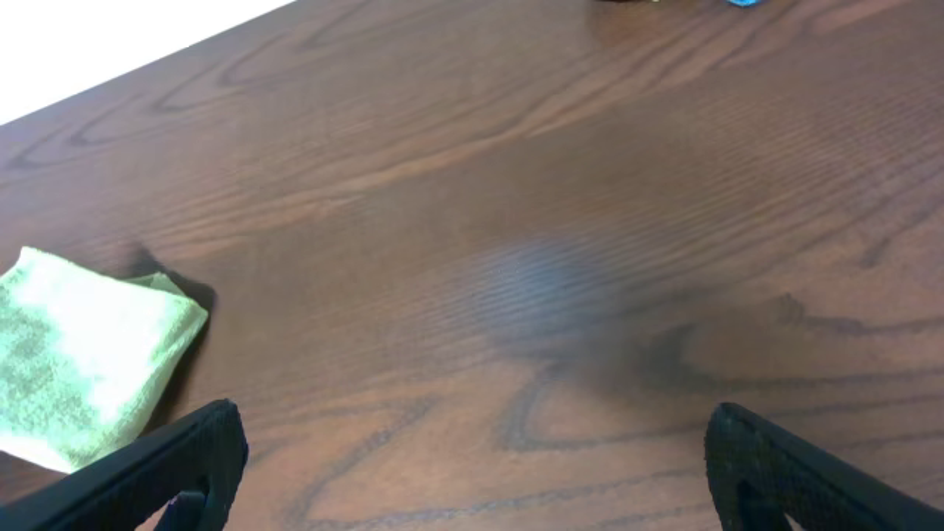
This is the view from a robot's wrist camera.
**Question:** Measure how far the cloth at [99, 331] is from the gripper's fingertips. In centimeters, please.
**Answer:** 39.5

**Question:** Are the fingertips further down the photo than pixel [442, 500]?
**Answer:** no

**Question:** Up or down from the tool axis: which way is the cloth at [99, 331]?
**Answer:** down

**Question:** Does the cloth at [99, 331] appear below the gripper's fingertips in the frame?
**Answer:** no

